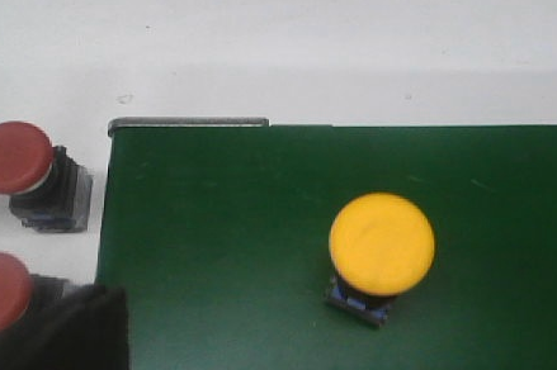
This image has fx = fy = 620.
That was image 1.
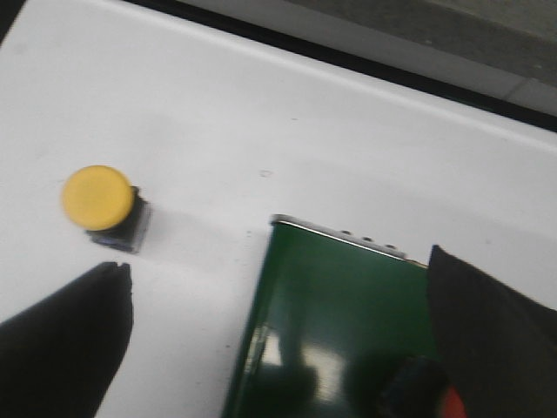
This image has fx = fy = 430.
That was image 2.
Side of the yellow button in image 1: right.
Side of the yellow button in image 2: left.
